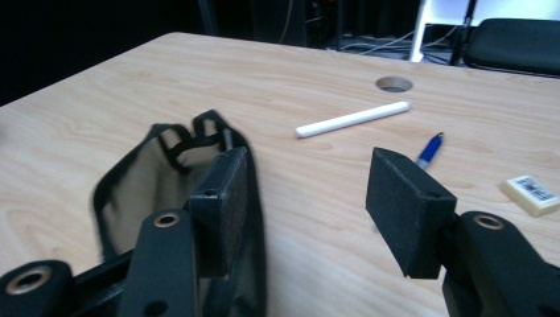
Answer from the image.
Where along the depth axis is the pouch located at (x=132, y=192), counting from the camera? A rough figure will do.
Depth: 22 cm.
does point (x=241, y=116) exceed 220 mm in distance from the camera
yep
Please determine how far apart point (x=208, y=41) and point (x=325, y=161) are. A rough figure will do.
approx 46 cm
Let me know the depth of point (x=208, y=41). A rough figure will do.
The depth is 62 cm.
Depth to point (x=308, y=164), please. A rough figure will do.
29 cm or so.
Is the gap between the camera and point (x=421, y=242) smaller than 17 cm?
yep
